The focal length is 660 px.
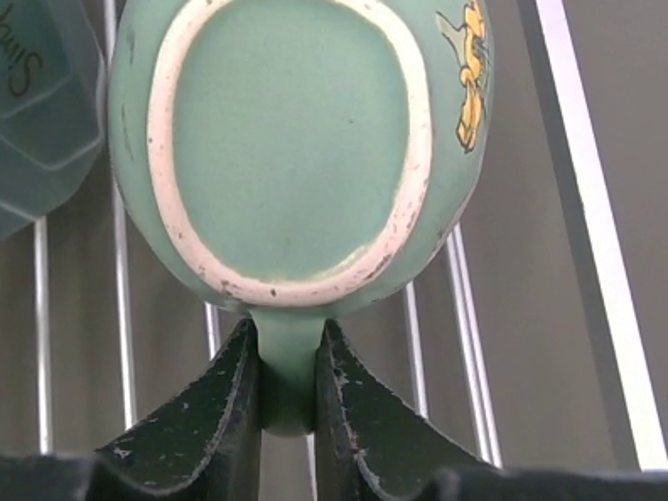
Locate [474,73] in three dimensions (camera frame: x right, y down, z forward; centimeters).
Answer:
(2.2, -2.8, 10.5)

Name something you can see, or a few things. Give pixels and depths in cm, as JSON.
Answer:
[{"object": "silver dish rack", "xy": [560, 172], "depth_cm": 15.7}, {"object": "mint-green mug", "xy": [292, 139], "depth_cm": 9.6}]

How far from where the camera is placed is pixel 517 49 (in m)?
0.268

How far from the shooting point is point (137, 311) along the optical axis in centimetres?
21.5

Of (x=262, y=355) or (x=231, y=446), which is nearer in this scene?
(x=231, y=446)

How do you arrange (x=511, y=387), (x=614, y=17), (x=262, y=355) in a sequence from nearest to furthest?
(x=262, y=355) → (x=511, y=387) → (x=614, y=17)

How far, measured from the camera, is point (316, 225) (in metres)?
0.099

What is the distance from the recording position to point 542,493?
1.33 inches

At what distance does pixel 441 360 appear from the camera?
0.230m

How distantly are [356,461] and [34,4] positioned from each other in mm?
106

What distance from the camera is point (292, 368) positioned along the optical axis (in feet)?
0.403

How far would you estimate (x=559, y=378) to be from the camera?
0.780 ft

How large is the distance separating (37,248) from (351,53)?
158 mm

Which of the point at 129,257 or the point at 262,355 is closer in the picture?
the point at 262,355

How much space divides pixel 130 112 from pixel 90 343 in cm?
13.1

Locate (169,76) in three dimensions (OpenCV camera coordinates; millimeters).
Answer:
(-23, -25, 93)

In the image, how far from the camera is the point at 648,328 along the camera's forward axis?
9.78 inches
